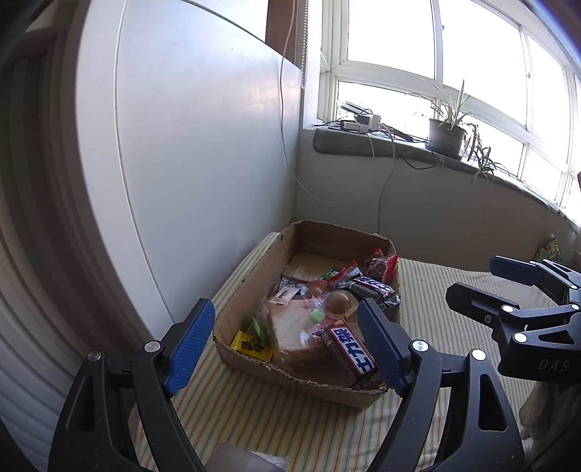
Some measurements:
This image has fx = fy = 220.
Which one's further back, the point at (243, 165) or the point at (369, 267)?

The point at (243, 165) sits farther back.

Quick one: depth of the point at (326, 83) in mm?

I'd say 1097 mm.

Need depth of the point at (303, 376) from the camera. [mm]

201 mm.

Estimate the depth separation of the point at (342, 67) relative to the point at (326, 282). [mm]

719 mm, approximately.

The point at (342, 67) is how far from the point at (243, 165) in mm?

~1219 mm

